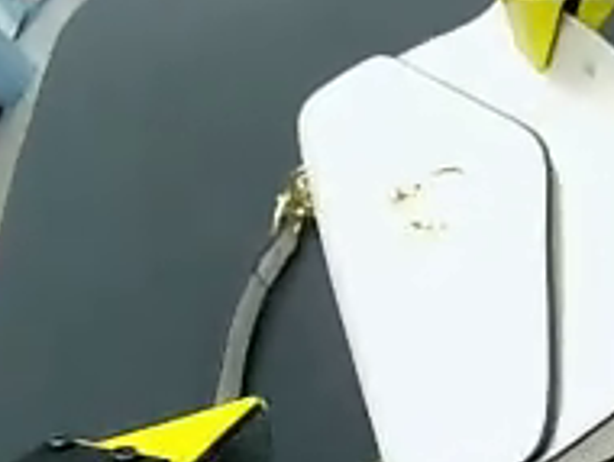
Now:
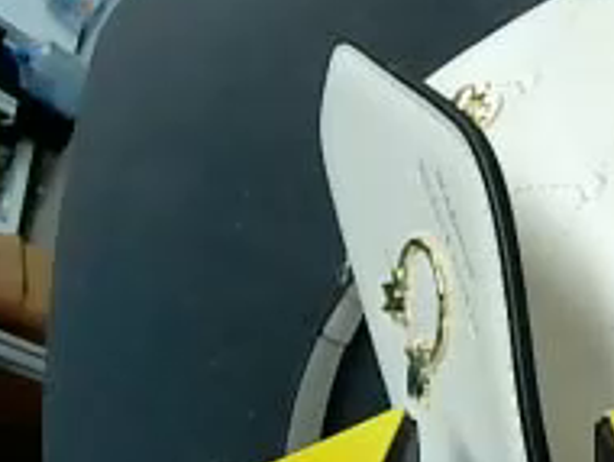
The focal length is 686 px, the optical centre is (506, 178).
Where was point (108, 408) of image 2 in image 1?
[41, 347]
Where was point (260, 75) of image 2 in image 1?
[211, 86]
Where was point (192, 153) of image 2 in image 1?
[143, 142]
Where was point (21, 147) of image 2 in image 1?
out of view
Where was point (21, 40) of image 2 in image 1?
out of view
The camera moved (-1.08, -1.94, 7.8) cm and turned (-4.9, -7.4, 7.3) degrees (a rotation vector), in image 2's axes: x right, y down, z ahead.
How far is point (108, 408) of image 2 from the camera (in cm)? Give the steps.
Same point in image 1: (41, 347)
Lens distortion: too large to triangulate
Depth ≈ 32.5 cm
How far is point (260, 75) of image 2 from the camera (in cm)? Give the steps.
Same point in image 1: (211, 86)
Lens distortion: too large to triangulate
Depth ≈ 37.8 cm
